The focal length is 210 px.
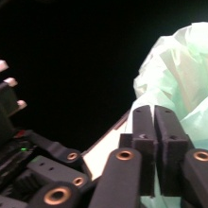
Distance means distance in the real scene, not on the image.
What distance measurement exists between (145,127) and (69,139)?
1069 millimetres

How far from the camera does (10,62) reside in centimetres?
90.0

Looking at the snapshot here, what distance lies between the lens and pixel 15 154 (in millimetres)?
143

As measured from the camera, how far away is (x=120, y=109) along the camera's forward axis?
1168mm

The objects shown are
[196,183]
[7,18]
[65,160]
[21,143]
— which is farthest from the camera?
[7,18]

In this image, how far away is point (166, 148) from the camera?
0.241ft

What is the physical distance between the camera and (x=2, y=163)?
139mm

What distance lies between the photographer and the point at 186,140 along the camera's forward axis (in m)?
0.074

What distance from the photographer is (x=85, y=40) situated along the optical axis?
3.193 feet

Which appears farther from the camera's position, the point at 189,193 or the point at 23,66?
the point at 23,66

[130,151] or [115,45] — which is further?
[115,45]

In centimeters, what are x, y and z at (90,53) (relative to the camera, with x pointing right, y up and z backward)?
(-6.2, 24.2, -100.2)

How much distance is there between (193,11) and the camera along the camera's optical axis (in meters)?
1.129

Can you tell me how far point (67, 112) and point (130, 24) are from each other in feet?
1.789

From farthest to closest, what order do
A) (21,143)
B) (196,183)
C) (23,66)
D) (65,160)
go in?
(23,66)
(21,143)
(65,160)
(196,183)

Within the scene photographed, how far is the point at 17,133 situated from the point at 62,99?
0.883 meters

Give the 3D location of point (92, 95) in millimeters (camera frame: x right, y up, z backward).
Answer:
(-57, 41, -1079)

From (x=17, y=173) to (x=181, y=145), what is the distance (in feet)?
0.351

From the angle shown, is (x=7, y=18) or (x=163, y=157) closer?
(x=163, y=157)

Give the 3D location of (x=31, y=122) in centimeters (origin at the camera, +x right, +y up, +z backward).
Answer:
(-33.4, -8.7, -101.5)

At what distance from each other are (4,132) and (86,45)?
886mm

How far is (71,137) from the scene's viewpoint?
1.120 meters

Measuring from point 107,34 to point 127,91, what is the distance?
32.1 centimetres
